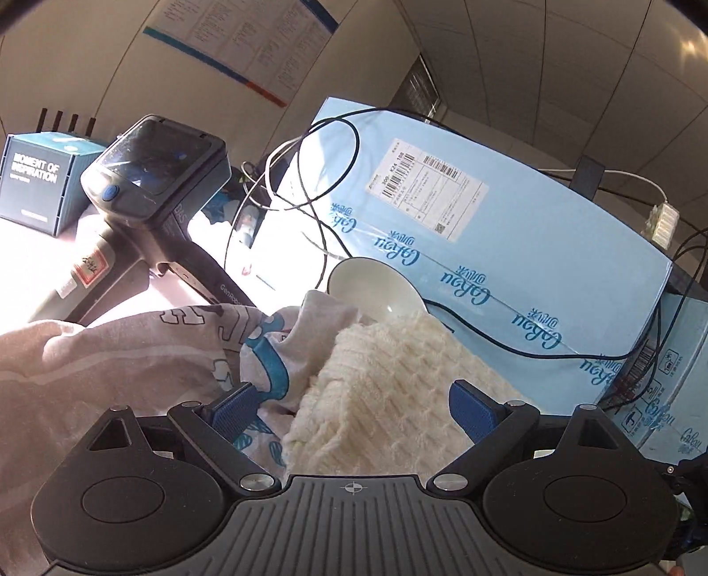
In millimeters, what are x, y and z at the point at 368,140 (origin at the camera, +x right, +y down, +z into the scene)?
(16, -203, 370)

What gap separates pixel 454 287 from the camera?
33.5cm

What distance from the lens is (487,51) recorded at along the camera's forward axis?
6.730 feet

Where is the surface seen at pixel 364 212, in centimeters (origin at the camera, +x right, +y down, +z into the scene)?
(1.1, -10.9, 38.0)

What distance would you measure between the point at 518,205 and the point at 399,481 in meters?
0.315

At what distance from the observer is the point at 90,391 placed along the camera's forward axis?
0.120m

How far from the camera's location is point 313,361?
193 mm

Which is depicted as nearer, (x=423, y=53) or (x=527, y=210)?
(x=527, y=210)

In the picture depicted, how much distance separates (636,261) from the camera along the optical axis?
237 mm

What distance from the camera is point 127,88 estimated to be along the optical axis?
1011 millimetres

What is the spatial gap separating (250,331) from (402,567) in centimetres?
19.2

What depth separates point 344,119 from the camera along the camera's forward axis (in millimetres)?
369

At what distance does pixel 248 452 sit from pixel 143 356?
76 mm

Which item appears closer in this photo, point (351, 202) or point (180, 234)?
point (180, 234)

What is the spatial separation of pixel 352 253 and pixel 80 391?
12.61 inches

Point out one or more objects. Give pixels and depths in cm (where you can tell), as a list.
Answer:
- folded cream waffle-knit cloth [390,377]
- white bowl [376,288]: 33.4 cm
- small dark-blue box [36,177]

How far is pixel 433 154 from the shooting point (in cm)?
33.6

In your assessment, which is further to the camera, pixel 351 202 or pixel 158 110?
pixel 158 110
